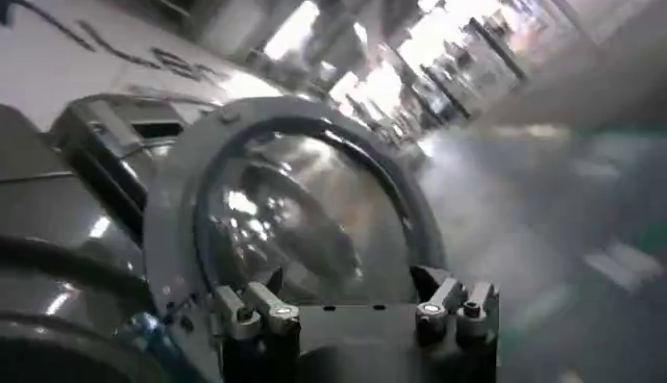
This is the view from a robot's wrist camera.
Q: How far off is point (142, 102) from point (18, 34)? Use centimetres.
A: Roughly 187.2 centimeters.
Q: Depth reading at point (69, 207)? Use centimetres.
A: Roughly 46.6 centimeters.
Q: When you look at this photo, can you tell me which of the two, point (77, 21) or point (178, 116), is positioned farther away from the camera that took it?
A: Point (77, 21).
